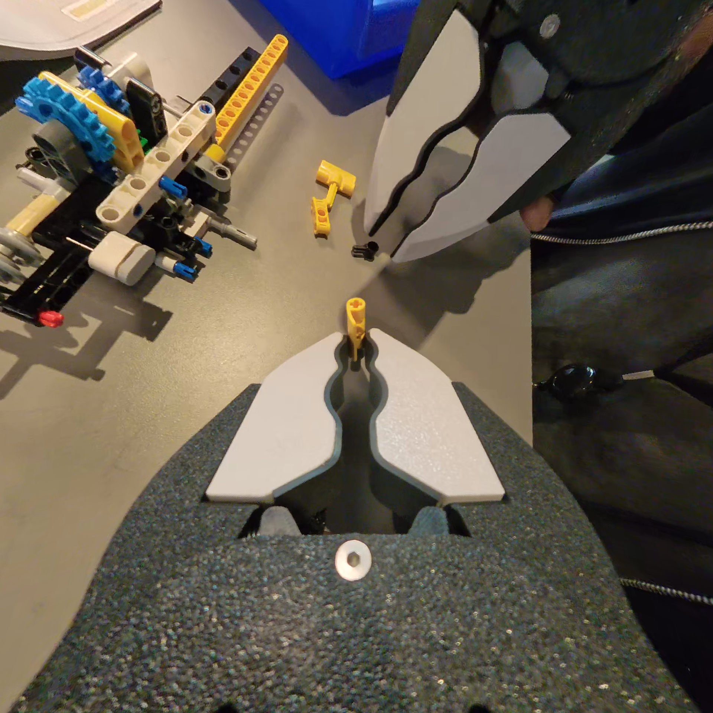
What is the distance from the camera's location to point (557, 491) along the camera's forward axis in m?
0.06

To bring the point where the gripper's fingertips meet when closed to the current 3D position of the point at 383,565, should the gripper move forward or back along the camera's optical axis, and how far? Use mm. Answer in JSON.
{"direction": "back", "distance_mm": 95}

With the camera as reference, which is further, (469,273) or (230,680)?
(469,273)

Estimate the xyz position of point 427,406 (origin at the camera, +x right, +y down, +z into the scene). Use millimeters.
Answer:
(20, 14, 86)

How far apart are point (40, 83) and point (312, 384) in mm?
114

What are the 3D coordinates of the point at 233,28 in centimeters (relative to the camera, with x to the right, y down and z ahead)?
(-8.2, -21.7, 19.8)

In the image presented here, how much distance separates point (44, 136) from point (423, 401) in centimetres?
13.5

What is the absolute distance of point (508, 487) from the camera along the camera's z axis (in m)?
0.07

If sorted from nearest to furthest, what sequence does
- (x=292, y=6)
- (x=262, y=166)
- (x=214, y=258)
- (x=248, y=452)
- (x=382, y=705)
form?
(x=382, y=705)
(x=248, y=452)
(x=214, y=258)
(x=262, y=166)
(x=292, y=6)

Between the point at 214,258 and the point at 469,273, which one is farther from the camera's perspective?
the point at 469,273

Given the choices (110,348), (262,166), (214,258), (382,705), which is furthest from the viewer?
(262,166)

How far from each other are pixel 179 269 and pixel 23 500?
0.338 feet

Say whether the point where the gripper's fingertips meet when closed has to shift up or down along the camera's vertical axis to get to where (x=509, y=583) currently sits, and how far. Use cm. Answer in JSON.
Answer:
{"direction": "down", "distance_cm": 4.5}

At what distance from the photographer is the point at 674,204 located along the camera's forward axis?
0.21 meters

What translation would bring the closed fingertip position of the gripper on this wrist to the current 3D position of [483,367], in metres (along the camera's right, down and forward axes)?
(0.084, 0.017, 0.053)

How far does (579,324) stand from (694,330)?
61mm

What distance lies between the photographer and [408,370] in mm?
100

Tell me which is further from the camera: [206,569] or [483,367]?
[483,367]

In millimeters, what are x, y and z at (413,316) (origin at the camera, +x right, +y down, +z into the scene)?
(36, -25, 188)

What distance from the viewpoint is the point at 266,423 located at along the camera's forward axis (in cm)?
8.1

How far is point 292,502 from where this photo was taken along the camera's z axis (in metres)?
0.07

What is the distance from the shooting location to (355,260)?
18.3 cm

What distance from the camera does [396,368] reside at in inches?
3.98

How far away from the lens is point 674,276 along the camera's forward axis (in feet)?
0.60

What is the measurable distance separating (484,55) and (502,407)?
6.91 inches

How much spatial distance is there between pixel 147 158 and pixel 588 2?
0.16 meters

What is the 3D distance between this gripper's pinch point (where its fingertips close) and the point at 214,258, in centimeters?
8.2
